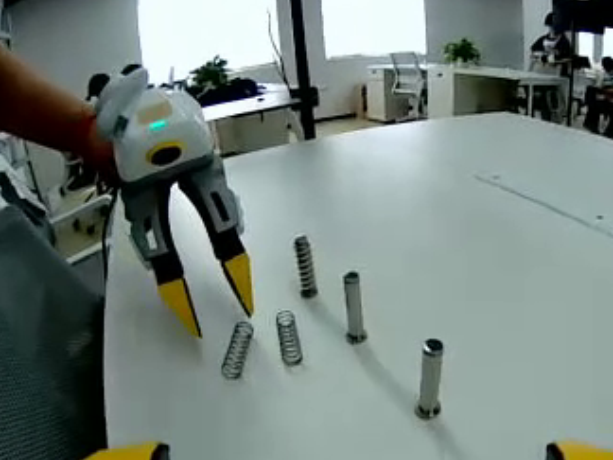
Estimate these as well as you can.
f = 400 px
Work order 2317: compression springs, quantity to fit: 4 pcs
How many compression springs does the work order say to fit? 4 pcs
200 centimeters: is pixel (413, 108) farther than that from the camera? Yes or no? Yes
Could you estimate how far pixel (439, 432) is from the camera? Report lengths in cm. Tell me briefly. 21.2 centimeters from the camera.
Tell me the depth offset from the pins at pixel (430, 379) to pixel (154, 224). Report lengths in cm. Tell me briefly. By about 9.0 centimeters.
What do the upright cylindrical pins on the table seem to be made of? They seem to be made of shiny metal.
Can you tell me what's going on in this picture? A hand-held gripper with yellow-tipped fingers reaches over a white table holding small springs and metal pins, with an office in the background.
